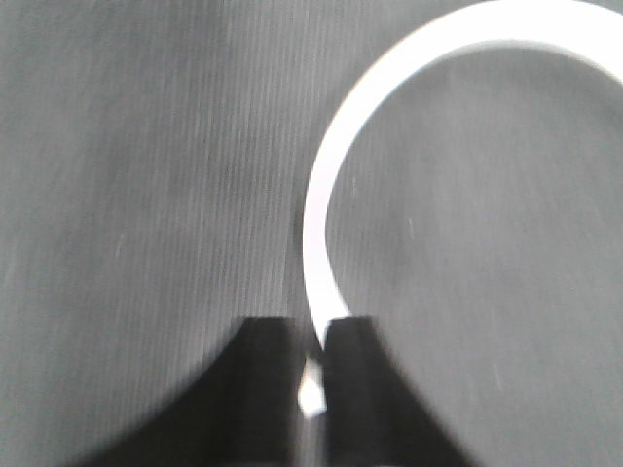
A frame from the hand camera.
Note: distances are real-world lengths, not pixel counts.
**Question:** So how far is the spot at pixel column 259, row 72 from the spot at pixel column 280, row 123?
**Answer:** 2.1 centimetres

**Question:** Along the viewing direction, how far away is the spot at pixel column 586, row 140?
**Answer:** 19.0 centimetres

**Question:** How far does the spot at pixel column 586, row 140 sit from the spot at pixel column 265, row 158?
**Answer:** 12.7 centimetres

**Question:** Between the spot at pixel column 192, row 389 and the spot at pixel column 358, row 69, what's the distance?
**Answer:** 14.5 centimetres

**Question:** Does the spot at pixel column 259, row 72 appear deeper in the image than the spot at pixel column 192, row 389? Reply YES or NO.
**Answer:** YES

